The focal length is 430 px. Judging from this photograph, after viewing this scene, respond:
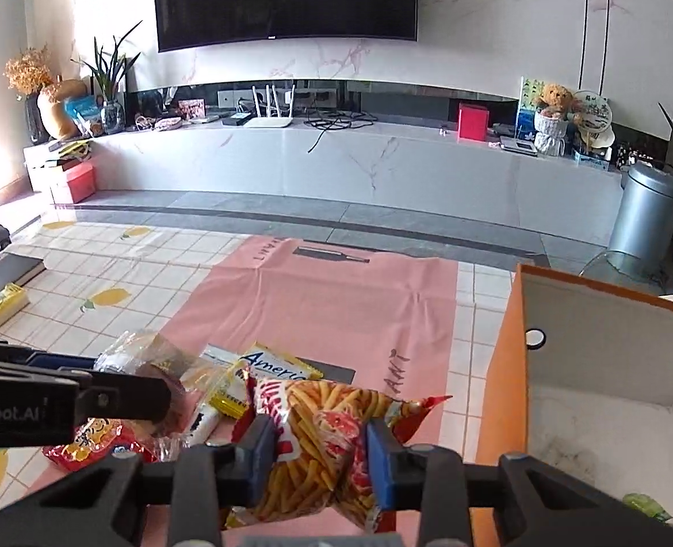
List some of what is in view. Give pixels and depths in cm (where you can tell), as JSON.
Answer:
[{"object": "red chip bag", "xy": [322, 444], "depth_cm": 12.9}, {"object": "open orange box", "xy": [501, 398]}]

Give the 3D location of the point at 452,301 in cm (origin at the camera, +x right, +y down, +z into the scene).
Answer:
(13.0, 2.9, 47.4)

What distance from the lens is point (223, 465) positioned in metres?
0.086

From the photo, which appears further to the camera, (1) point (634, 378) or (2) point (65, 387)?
(1) point (634, 378)

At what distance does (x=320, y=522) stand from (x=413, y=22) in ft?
5.814

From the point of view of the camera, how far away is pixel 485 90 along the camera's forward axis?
1.678 m

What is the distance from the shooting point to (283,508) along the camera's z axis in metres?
0.122

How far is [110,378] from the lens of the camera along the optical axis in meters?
0.125

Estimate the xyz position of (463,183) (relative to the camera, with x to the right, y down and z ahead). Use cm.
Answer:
(51.2, -37.0, 167.0)

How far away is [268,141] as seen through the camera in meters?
1.784

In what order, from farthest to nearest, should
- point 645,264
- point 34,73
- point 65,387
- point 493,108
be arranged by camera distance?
1. point 34,73
2. point 493,108
3. point 645,264
4. point 65,387

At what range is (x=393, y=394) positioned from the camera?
36.5cm

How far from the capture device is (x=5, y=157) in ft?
6.861

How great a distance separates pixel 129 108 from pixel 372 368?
233.6 centimetres

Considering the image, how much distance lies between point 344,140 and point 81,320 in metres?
1.433

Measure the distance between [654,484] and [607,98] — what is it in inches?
71.70

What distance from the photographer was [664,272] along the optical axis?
136.2cm

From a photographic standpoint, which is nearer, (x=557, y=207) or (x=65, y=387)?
(x=65, y=387)
